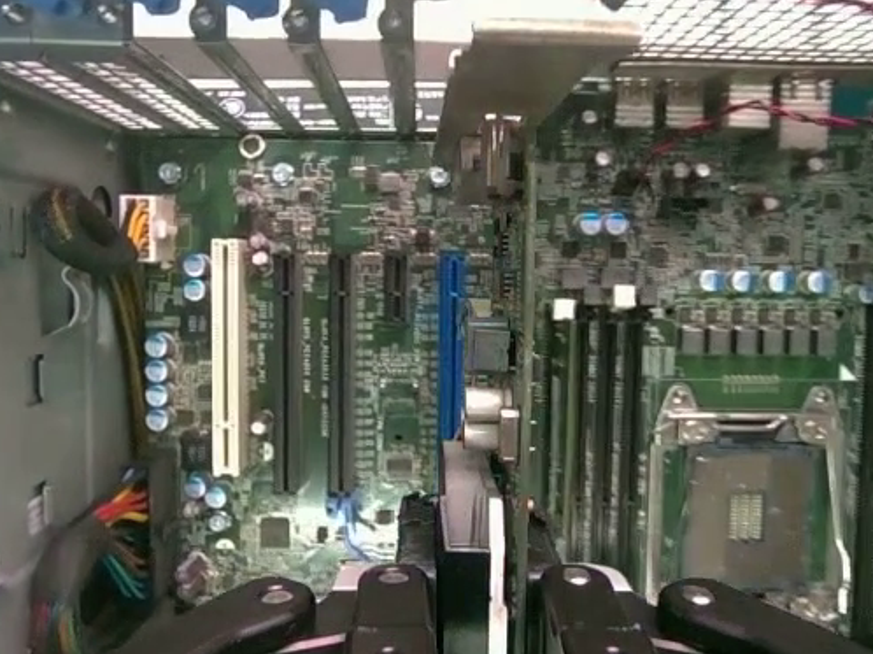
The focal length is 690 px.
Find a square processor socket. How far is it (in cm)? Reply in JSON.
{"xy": [747, 509], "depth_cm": 26.5}
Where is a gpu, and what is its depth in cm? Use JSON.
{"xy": [470, 579], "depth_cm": 11.6}
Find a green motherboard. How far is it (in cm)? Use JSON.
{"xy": [351, 386], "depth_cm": 25.4}
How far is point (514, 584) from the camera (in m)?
0.12
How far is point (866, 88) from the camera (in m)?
0.24
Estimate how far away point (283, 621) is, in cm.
9.3
